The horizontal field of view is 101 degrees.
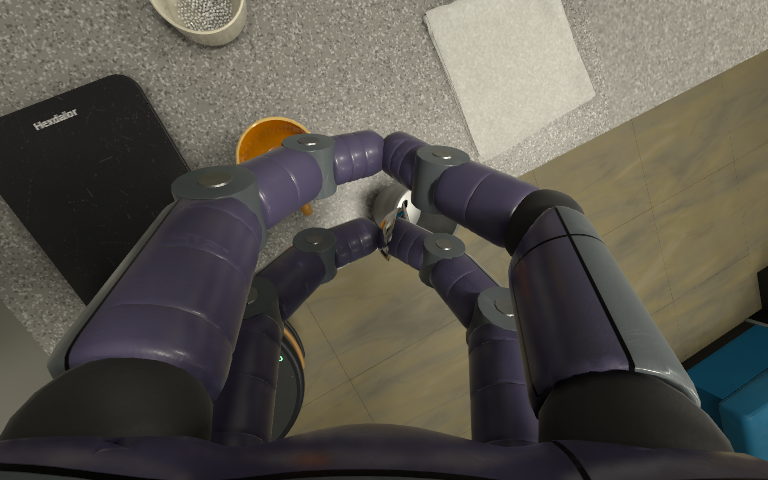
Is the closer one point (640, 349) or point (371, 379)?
point (640, 349)

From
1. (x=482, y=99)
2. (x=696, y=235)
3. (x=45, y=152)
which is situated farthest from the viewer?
(x=696, y=235)

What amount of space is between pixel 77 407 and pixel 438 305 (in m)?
1.517

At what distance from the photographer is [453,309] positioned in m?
0.128

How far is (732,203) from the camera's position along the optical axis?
1827 mm

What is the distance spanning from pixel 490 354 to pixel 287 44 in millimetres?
408

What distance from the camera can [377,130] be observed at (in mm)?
411

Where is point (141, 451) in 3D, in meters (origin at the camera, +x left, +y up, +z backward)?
(0.025, -0.022, -0.033)

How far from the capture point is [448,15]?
0.401 metres

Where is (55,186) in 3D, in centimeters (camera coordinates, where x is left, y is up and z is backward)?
(34.0, 5.5, -32.8)

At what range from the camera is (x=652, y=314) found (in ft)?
5.982

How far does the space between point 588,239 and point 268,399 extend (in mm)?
91

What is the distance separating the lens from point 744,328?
1.966 m

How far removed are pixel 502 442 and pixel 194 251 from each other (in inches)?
3.27

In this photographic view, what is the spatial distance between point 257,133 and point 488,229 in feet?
1.077

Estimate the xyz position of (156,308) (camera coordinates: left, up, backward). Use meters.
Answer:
(0.035, -0.011, -0.049)

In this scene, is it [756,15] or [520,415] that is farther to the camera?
[756,15]

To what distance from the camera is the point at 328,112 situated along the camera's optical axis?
39.4 cm

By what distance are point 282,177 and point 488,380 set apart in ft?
0.283

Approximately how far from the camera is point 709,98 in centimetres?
166.9

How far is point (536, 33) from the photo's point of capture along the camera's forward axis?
43.7cm

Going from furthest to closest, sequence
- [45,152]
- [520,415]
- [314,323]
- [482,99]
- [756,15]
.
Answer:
[314,323] > [756,15] > [482,99] > [45,152] > [520,415]

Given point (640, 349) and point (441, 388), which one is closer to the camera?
point (640, 349)
